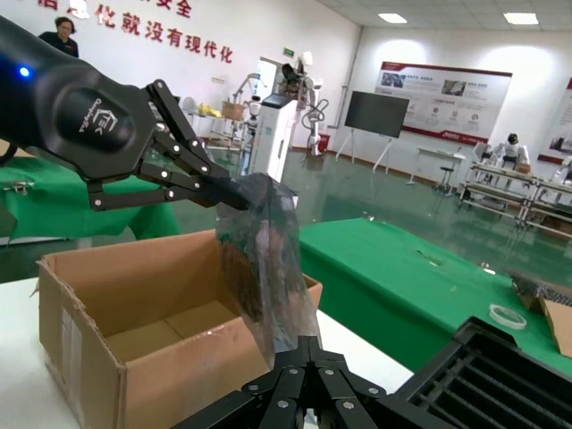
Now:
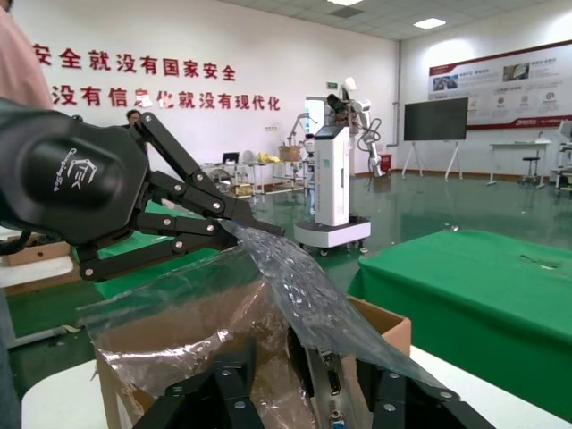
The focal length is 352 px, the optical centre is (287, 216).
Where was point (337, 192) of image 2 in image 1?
[273, 162]
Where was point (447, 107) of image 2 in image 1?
[389, 104]
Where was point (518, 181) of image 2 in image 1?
[432, 187]
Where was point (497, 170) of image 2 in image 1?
[417, 172]
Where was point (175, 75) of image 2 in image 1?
out of view
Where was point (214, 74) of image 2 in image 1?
[167, 4]
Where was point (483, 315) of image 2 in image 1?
[376, 293]
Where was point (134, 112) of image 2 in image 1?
[66, 20]
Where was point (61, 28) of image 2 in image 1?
out of view
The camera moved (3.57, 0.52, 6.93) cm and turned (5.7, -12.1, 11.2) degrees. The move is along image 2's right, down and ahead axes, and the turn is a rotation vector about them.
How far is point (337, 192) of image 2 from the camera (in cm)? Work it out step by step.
Match in image 1: (273, 162)
Lens distortion: small
With the camera's turn undone = (273, 162) rotated by (-5.7, 12.1, -11.2) degrees = (340, 193)
Parallax in x = 340 - 337 = 3 px, too small to triangulate
Depth by eye ≈ 315.7 cm
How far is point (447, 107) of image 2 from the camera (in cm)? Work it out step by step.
Match in image 1: (389, 104)
Lens distortion: small
With the camera's turn undone = (389, 104) rotated by (-5.7, 12.1, -11.2) degrees = (449, 108)
Parallax in x = 449 - 447 = 2 px, too small to triangulate
Depth by eye ≈ 673.2 cm
